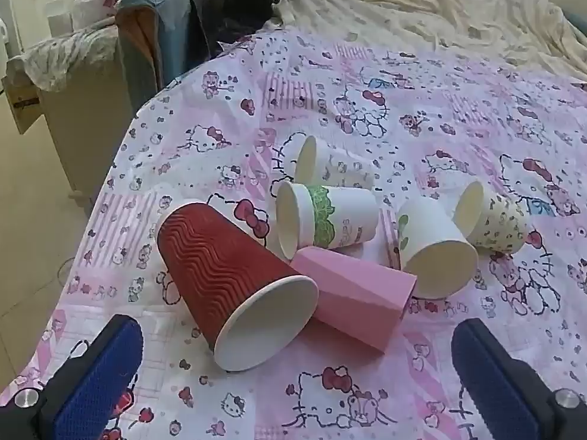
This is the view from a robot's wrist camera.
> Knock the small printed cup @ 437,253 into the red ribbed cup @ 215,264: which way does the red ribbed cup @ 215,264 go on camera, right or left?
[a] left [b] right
[a] left
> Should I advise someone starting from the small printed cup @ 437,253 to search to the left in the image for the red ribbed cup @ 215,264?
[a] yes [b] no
[a] yes
